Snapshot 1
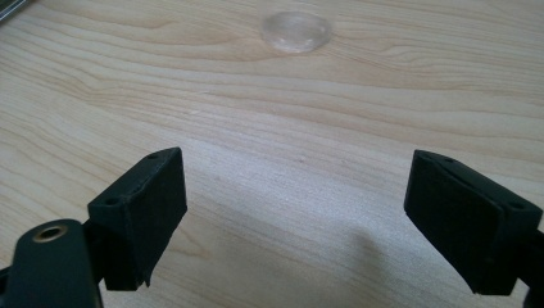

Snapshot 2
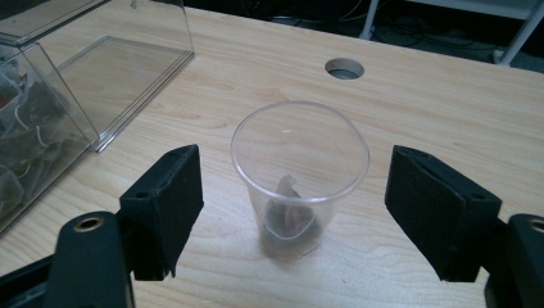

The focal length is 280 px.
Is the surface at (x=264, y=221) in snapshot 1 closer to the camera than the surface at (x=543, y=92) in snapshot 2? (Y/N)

Y

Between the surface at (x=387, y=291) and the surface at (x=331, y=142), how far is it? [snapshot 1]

~7.0cm

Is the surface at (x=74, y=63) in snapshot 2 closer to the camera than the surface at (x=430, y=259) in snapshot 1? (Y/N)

N

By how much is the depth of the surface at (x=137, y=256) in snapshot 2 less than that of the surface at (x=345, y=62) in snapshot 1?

10.2cm

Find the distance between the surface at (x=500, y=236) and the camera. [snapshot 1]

~6.3cm

